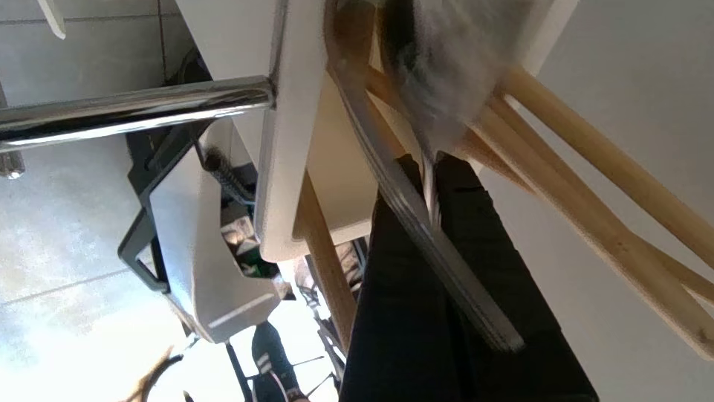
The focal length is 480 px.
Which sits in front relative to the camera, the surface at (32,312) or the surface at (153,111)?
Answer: That would be the surface at (153,111).
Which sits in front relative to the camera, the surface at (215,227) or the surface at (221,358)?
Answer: That would be the surface at (215,227).
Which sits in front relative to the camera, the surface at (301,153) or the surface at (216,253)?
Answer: That would be the surface at (301,153).
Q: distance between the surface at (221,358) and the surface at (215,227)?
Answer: Straight line: 42.6 inches.
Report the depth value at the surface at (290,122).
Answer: Looks like 4.2 inches.
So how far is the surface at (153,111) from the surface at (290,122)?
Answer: About 1.1 inches.
